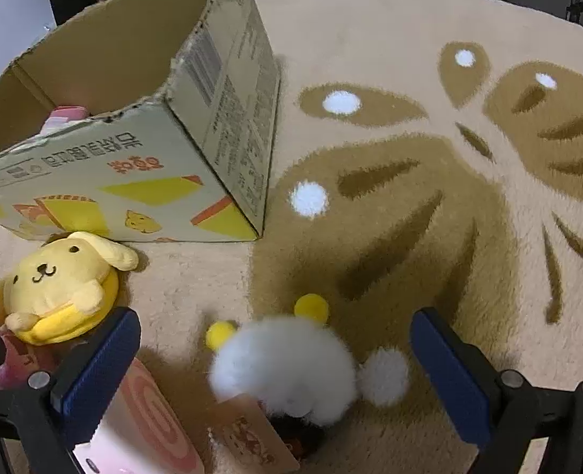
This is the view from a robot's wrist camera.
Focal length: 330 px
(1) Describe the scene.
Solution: An open cardboard box with worn edges sits on a beige surface with brown flower-like shapes and white dots. Soft toys lie in front of it, including a yellow one with a face and a fluffy white one with yellow tips and a brown tag. Dark gripper fingers reach in from the left and right edges.
(2) In this photo, does point (x=118, y=83) lie less than 60 centimeters from the point the shot was taken from? Yes or no?
Solution: yes
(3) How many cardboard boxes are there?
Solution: One box.
(4) How much further from the lens than the spot located at (x=138, y=442) is the spot located at (x=63, y=282)?
Solution: 5.0 centimeters
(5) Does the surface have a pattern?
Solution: Yes, it does.
(6) Which is at less depth: point (x=247, y=6) or point (x=232, y=366)?
Solution: point (x=232, y=366)
(7) how far apart the spot located at (x=138, y=442) and point (x=247, y=6)
Solution: 23.1 centimeters
